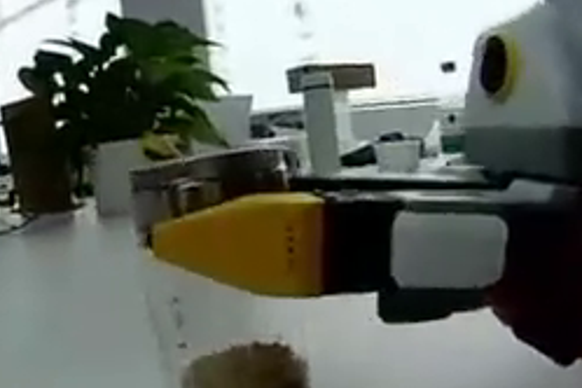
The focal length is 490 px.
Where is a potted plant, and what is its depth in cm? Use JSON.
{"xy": [132, 94], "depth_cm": 84.1}
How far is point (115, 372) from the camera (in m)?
0.276
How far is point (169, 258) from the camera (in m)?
0.131
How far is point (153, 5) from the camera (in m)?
2.699
